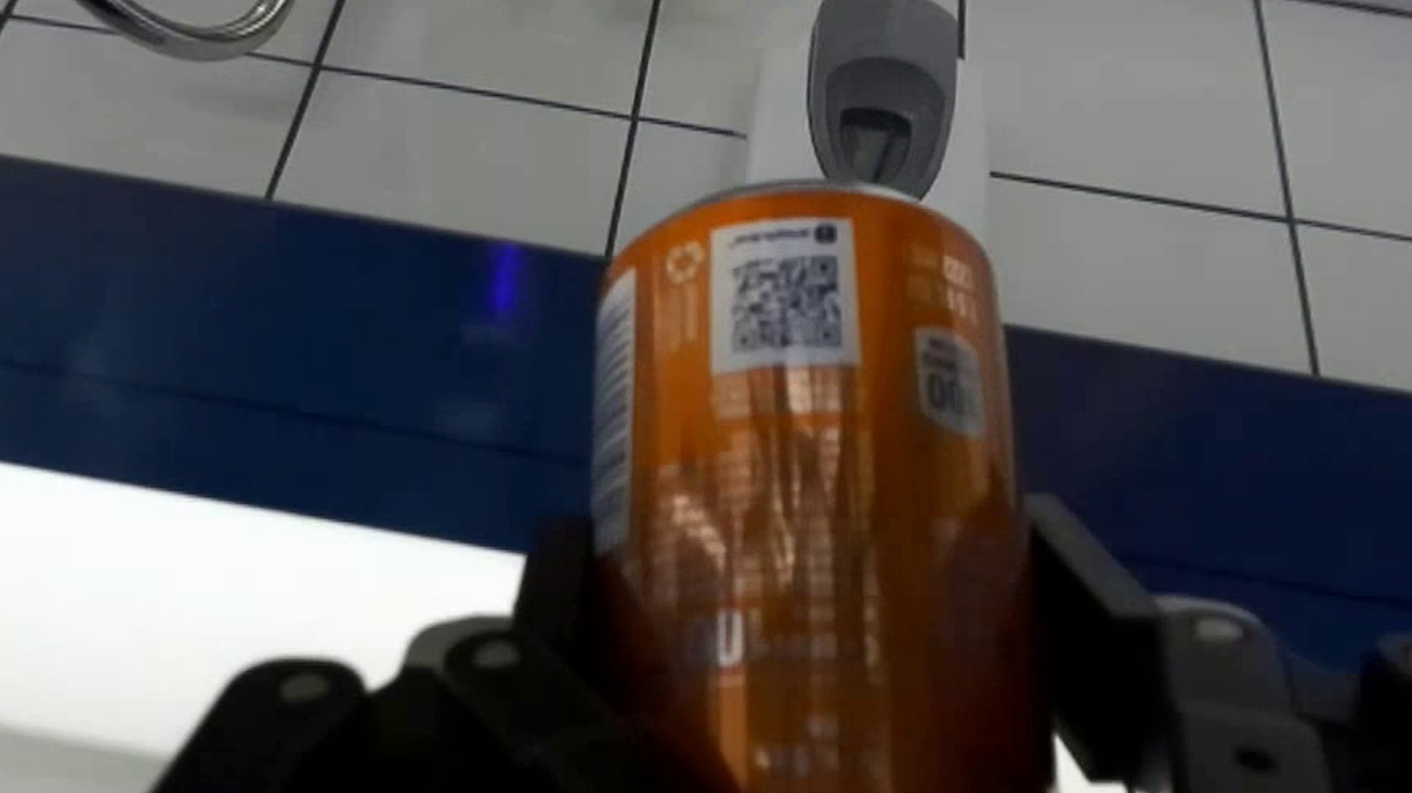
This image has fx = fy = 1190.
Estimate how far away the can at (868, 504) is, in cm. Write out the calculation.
Physical span ≈ 5.2 cm
Edge pixels: (591, 504), (1019, 504)
Span in pixels = 1019 - 591 = 428 px
Depth = focal length · physical span / span in pixels = 1190 · 5.2 / 428 = 14.5 cm
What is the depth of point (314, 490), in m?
0.232
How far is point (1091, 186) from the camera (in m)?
0.737
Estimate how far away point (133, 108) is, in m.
0.725
